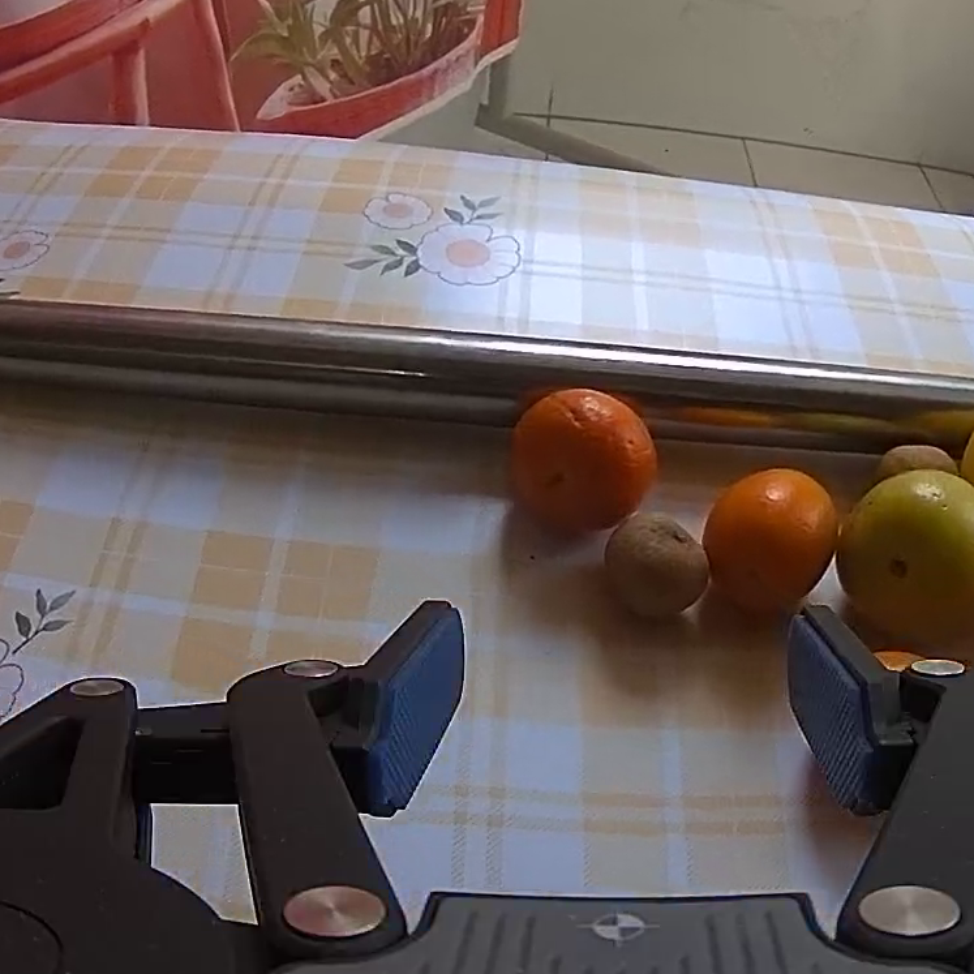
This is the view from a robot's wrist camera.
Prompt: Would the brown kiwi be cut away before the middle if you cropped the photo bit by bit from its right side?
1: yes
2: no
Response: 1

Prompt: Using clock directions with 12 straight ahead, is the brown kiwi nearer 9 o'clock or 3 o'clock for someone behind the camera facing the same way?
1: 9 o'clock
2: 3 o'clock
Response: 2

